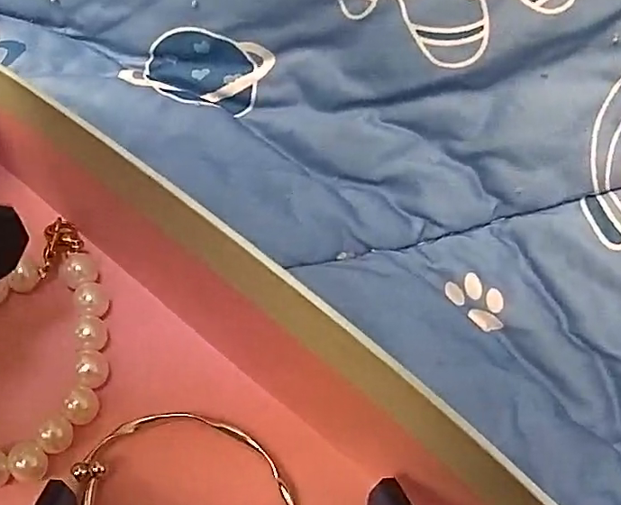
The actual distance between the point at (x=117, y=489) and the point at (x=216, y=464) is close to 2.5 cm.
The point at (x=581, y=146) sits 15.1 cm from the camera.
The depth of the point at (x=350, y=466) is 13.0 cm.
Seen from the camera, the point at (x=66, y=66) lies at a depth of 18.2 cm.
